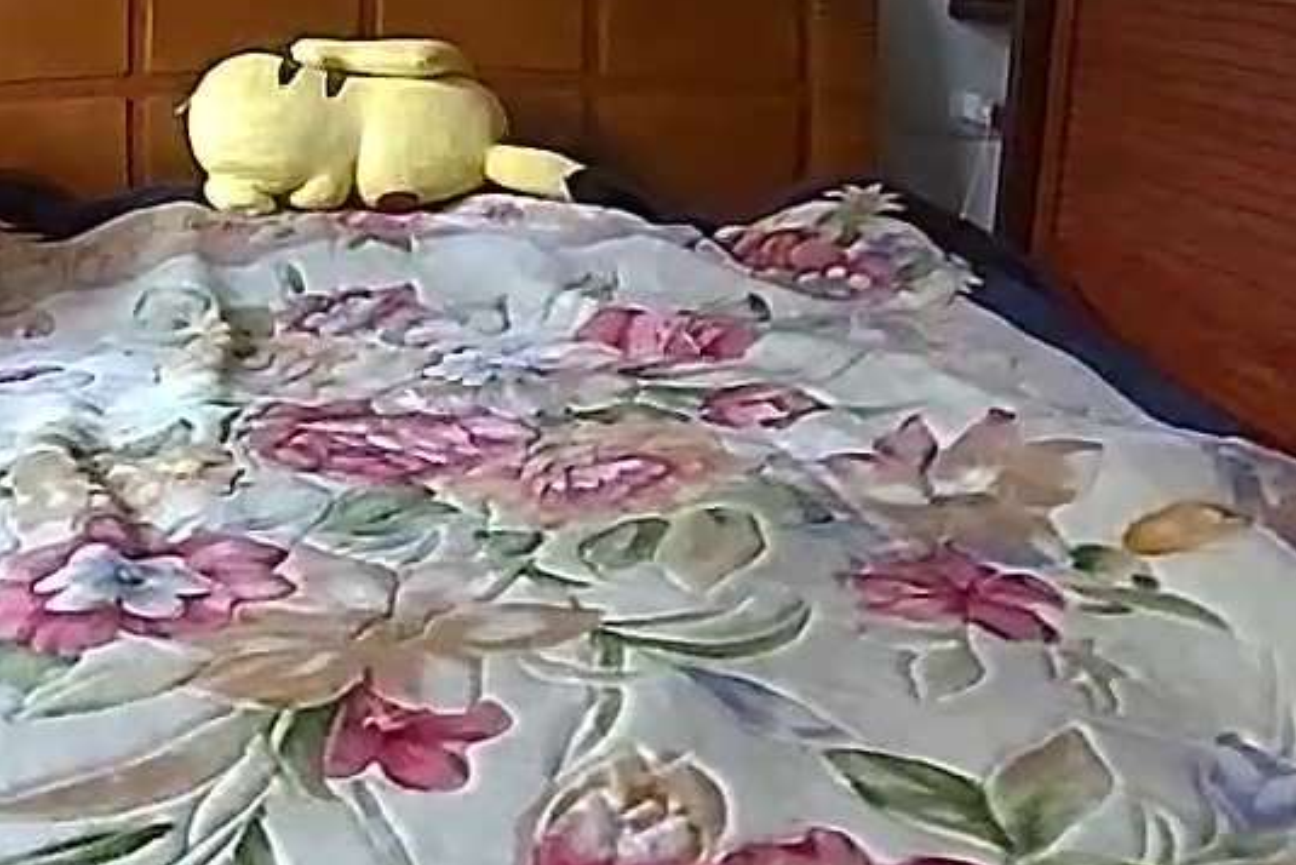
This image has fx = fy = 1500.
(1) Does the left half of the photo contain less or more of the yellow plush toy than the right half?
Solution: More
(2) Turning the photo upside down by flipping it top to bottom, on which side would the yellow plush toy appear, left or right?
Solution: Left
